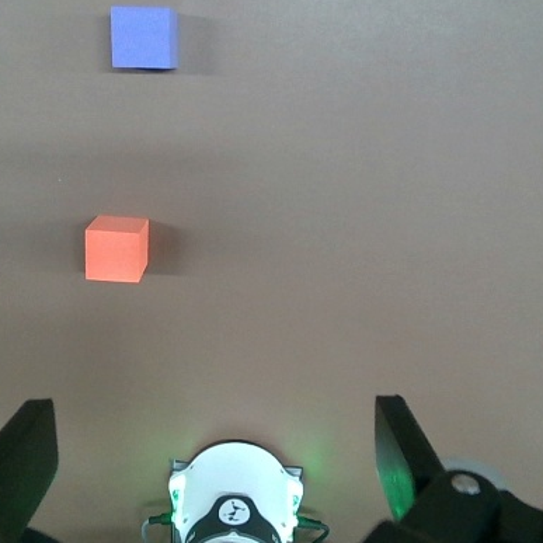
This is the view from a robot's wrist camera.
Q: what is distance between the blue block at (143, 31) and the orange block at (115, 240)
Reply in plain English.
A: I'd say 229 millimetres.
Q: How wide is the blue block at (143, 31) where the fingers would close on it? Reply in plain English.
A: Around 67 millimetres across.
